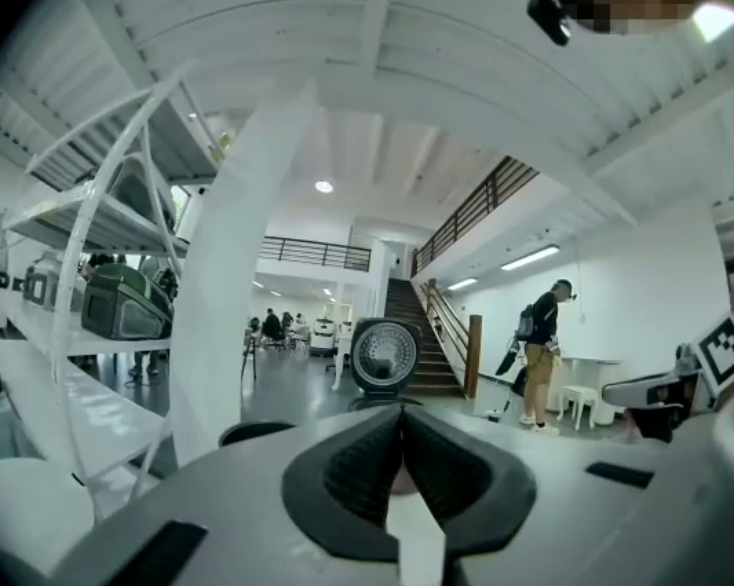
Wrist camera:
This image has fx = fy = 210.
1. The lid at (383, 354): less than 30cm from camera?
No
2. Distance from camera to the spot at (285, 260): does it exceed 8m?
No
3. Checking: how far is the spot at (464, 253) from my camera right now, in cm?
About 346.3cm
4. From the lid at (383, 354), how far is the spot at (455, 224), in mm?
About 4225mm
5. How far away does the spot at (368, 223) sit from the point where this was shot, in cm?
About 676.3cm
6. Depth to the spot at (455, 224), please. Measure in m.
About 4.127m
